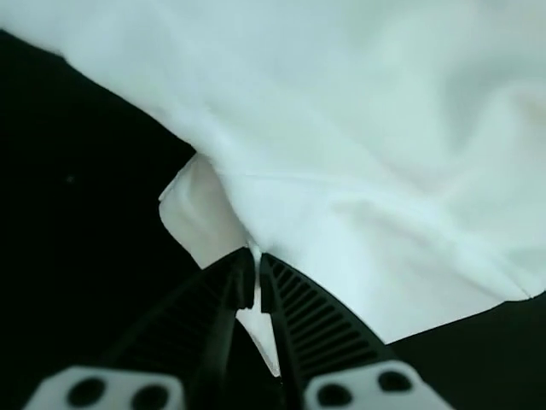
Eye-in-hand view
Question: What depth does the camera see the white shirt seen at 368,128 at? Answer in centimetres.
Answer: Approximately 14.7 centimetres

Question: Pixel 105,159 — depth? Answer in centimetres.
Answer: Approximately 15.6 centimetres

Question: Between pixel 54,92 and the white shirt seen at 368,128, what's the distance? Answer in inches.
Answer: Approximately 4.7 inches

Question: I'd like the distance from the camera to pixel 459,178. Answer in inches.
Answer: Approximately 6.1 inches

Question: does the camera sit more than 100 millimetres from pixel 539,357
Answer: Yep

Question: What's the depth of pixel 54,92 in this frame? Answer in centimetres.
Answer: Approximately 14.7 centimetres

